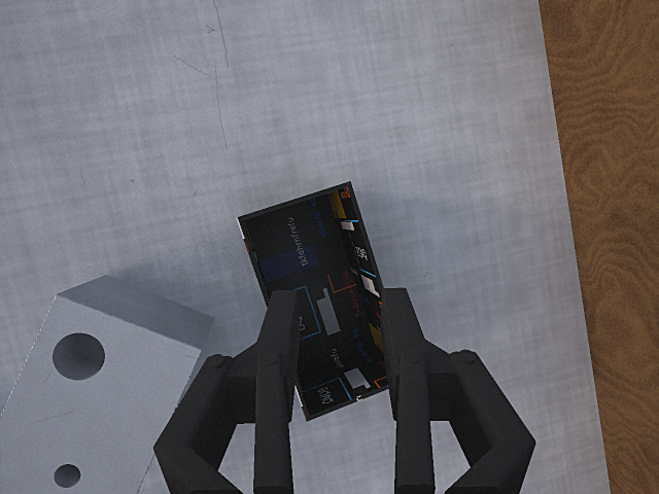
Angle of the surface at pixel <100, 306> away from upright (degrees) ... 2 deg
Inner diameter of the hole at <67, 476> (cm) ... 1.3 cm
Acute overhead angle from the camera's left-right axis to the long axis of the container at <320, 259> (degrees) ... 72 deg
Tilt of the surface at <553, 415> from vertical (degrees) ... 90 deg
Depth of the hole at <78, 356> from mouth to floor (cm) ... 3.2 cm
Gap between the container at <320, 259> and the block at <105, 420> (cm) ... 3.9 cm
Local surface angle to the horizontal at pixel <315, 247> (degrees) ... 0 deg
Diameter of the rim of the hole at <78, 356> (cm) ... 2.5 cm
